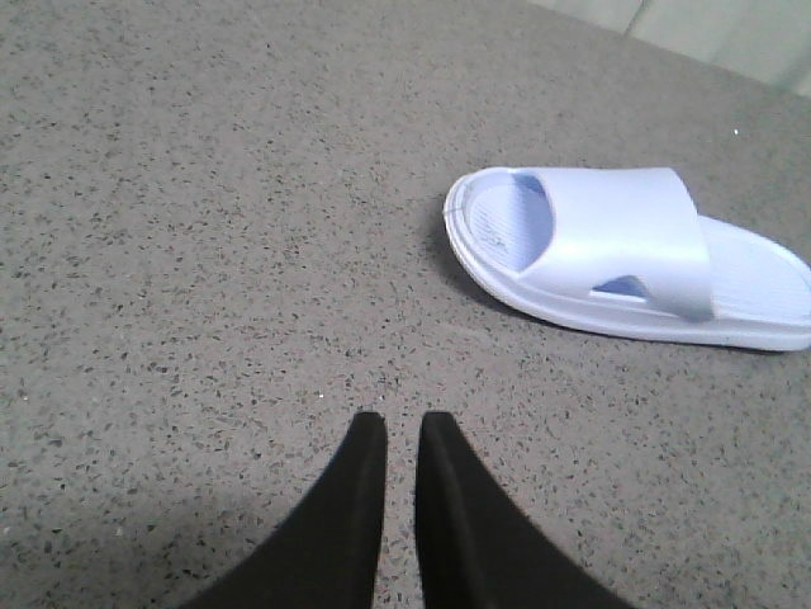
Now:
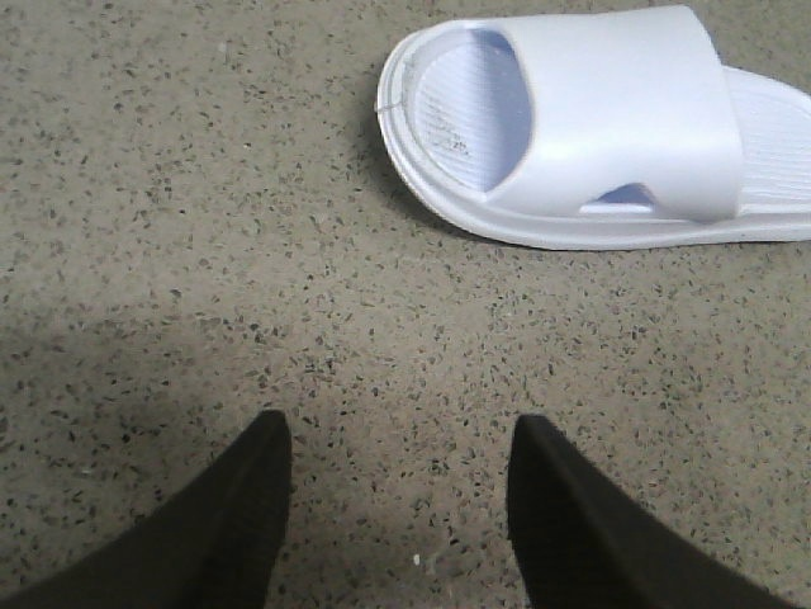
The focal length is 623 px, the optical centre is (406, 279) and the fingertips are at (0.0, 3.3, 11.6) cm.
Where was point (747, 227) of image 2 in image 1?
[728, 331]
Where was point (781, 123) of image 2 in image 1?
[755, 261]
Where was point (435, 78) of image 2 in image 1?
[485, 201]
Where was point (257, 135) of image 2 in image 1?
[358, 227]
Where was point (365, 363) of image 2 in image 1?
[422, 385]
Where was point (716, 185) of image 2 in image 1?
[693, 281]
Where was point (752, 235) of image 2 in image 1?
[734, 339]
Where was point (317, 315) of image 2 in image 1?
[389, 345]
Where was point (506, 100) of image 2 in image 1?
[535, 223]
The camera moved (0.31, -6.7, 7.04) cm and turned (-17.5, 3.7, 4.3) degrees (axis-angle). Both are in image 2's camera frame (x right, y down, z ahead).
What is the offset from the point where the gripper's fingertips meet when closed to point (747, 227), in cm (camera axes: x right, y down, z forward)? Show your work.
In image 1: (728, 331)
Lens distortion: small
With the camera's turn undone = (728, 331) rotated by (17.5, -3.7, -4.3) degrees = (682, 117)
Disparity in y = 117 - 227 = -110 px
Pixels from centre = 117 - 279 = -162 px
Depth = (focal length * move down - pixels from centre * move ahead) / disparity = (623 * (-6.7) - (-162) * 7.04) / (-110) = (-4174.1 - (-1140.48)) / (-110) = -3033.62 / (-110) = 27.6 cm
Right of the camera: about 15.0 cm
Down from the camera: about -2.3 cm
Offset = (right, down, depth) - fingertips = (15.0, -2.3, 27.6) - (0.0, 3.3, 11.6) = (15.0, -5.6, 16.0) cm
Is that point where the fingertips would close? no
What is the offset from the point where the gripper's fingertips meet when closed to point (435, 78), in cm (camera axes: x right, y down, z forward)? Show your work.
In image 1: (485, 201)
Lens distortion: small
With the camera's turn undone = (485, 201) rotated by (17.5, -3.7, -4.3) degrees = (435, -10)
Disparity in y = -10 - 78 = -88 px
Pixels from centre = -10 - 279 = -289 px
Depth = (focal length * move down - pixels from centre * move ahead) / disparity = (623 * (-6.7) - (-289) * 7.04) / (-88) = (-4174.1 - (-2034.56)) / (-88) = -2139.54 / (-88) = 24.3 cm
Right of the camera = (x - centre x) * depth / focal length = (435 - 406) * 24.3 / 623 = 1.1 cm
Down from the camera = (y - centre y) * depth / focal length = (78 - 279) * 24.3 / 623 = -7.8 cm
Offset = (right, down, depth) - fingertips = (1.1, -7.8, 24.3) - (0.0, 3.3, 11.6) = (1.1, -11.1, 12.7) cm
Is that point where the fingertips would close? no
